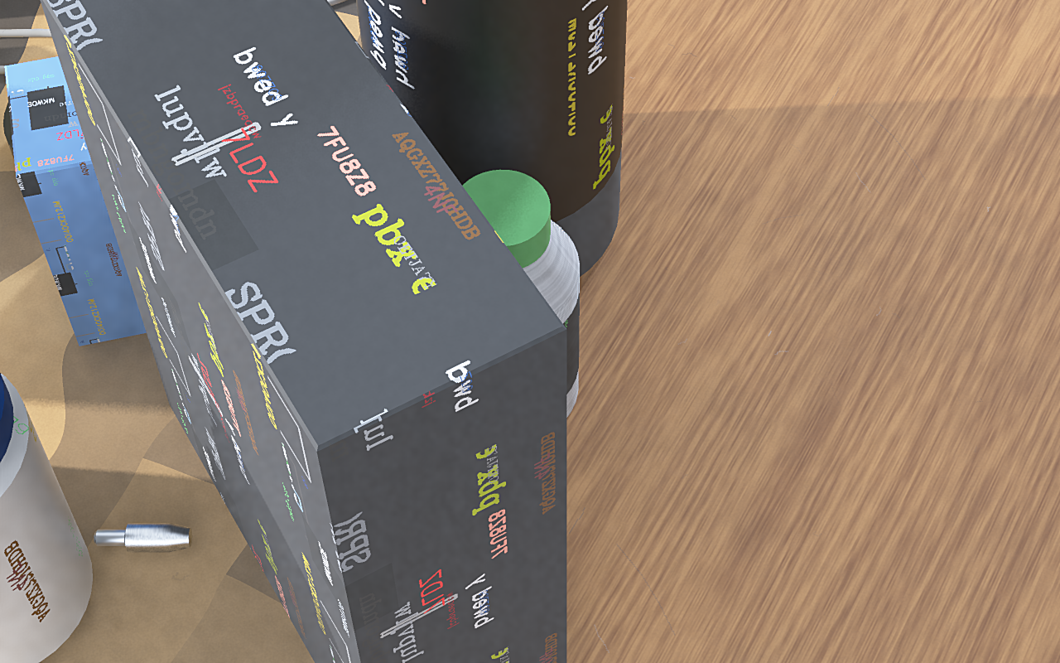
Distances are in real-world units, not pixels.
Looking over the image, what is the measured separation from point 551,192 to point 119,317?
6.29 inches

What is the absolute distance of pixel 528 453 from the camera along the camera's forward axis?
46.2 centimetres

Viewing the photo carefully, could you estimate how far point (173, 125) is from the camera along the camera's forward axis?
0.46 meters

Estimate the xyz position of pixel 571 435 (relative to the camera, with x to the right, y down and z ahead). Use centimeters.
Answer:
(1.4, 3.6, 64.8)

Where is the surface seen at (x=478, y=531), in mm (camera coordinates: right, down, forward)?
(-13, 51, 479)

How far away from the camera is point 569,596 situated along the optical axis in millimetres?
613

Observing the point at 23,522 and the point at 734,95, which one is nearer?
the point at 23,522

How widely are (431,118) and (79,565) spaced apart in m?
0.18

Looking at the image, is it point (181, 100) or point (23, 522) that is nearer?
point (181, 100)

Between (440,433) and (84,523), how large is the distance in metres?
0.24

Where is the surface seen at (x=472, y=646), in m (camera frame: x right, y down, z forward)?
(-0.016, 0.088, 0.528)

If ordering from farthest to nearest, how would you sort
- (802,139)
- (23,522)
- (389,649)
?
(802,139) > (23,522) > (389,649)

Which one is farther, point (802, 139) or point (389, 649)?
point (802, 139)

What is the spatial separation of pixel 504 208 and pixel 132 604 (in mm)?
179

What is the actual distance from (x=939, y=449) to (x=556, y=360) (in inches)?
9.76

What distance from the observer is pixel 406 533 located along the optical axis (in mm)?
459

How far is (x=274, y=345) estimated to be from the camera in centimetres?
42.6

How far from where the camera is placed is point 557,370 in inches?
17.32

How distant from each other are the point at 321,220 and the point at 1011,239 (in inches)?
13.20

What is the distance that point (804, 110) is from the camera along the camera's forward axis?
2.397 feet

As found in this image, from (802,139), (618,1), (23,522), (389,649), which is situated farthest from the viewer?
(802,139)

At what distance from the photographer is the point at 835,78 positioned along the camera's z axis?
74.0 centimetres

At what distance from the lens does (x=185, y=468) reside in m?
0.64
